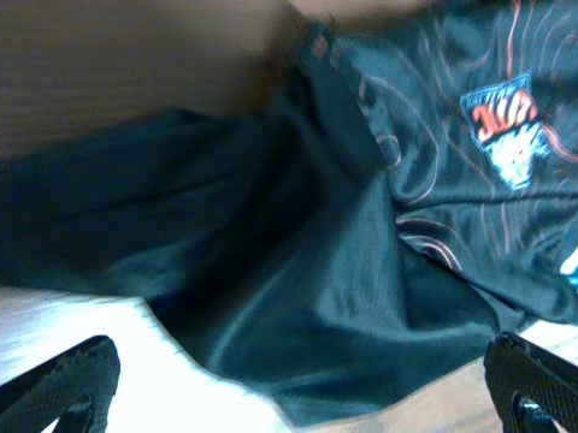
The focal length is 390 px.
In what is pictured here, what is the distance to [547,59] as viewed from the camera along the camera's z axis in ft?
0.797

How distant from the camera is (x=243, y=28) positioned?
0.156m

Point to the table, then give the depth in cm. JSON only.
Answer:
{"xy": [62, 60], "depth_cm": 13.0}

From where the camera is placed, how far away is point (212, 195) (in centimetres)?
15.5

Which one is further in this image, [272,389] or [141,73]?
[272,389]

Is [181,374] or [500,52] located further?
[500,52]

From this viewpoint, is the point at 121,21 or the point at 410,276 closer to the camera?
the point at 121,21

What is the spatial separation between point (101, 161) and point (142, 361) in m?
0.075

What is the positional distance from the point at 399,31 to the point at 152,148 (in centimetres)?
12.6

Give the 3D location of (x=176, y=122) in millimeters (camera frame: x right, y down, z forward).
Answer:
(-42, -35, 147)

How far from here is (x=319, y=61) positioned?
0.531ft

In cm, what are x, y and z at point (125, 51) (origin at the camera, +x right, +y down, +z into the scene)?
(-5.7, -5.8, 13.8)

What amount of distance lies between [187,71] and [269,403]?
5.66 inches

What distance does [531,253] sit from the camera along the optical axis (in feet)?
0.840

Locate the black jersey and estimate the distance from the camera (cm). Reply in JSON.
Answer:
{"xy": [313, 277], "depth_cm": 15.8}

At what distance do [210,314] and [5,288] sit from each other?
6.6 centimetres

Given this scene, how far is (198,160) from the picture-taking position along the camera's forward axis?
0.498 ft

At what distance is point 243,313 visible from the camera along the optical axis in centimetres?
15.1

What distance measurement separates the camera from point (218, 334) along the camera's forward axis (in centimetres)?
14.8
